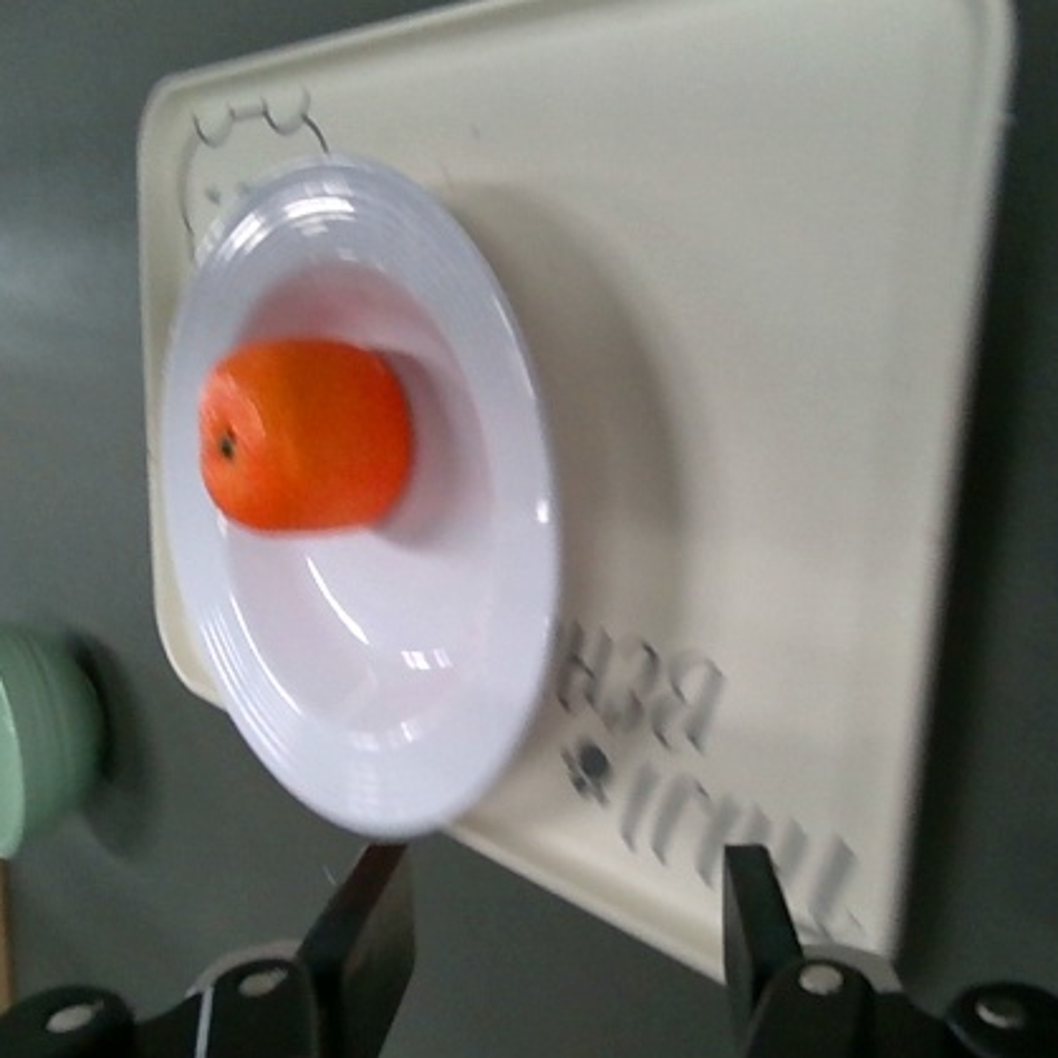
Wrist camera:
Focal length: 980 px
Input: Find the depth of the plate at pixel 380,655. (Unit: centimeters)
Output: 36.4
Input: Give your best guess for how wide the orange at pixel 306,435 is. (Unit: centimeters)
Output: 6.8
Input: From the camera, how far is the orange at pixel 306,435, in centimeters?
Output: 30.5
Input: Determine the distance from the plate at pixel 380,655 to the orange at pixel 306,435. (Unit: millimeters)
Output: 95
